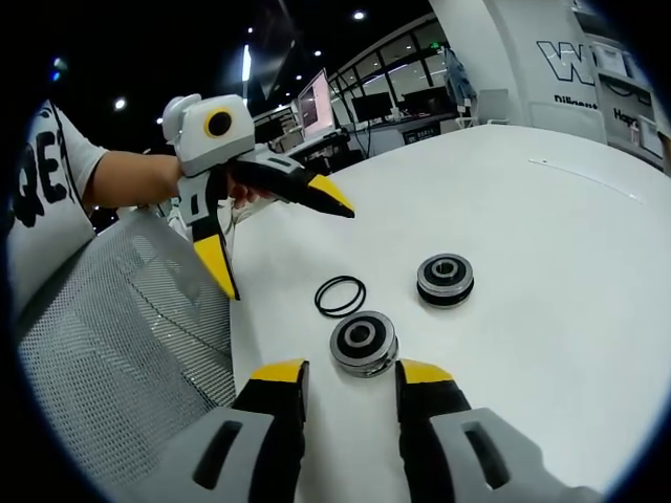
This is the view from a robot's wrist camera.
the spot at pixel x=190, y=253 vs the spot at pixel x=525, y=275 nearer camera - The spot at pixel x=525, y=275
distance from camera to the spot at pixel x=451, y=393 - 6.2 cm
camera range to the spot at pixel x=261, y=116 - 357.3 cm
